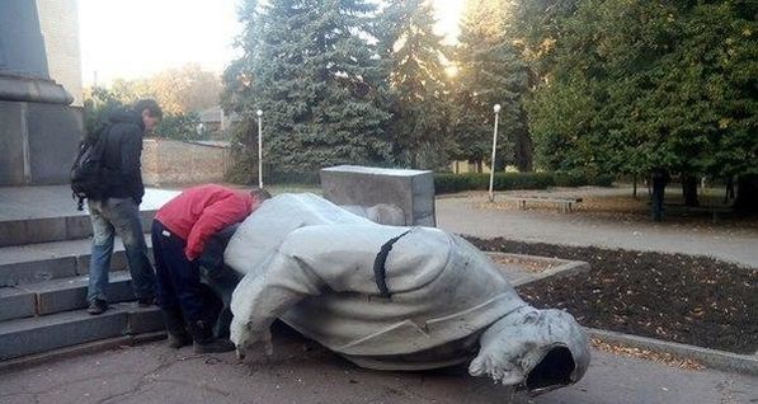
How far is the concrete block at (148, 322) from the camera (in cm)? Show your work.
Edges: (127, 320), (164, 321)
Real span ≈ 27.4 cm
Span in pixels = √((164 − 127)² + (321 − 320)²) = 37 px
Focal length ≈ 650 px
Depth = focal length × real span / span in pixels = 650 × 27.4 / 37 = 481.4 cm
